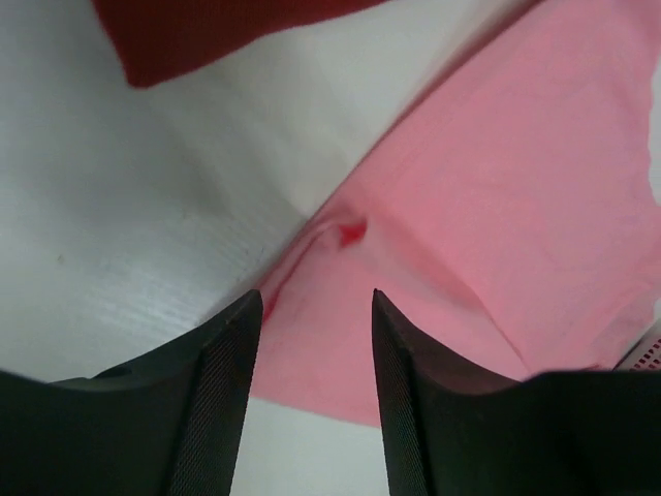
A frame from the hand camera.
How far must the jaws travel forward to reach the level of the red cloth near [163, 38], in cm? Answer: roughly 3.6 centimetres
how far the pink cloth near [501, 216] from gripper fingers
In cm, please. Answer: roughly 16.1 centimetres
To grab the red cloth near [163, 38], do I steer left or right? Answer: left
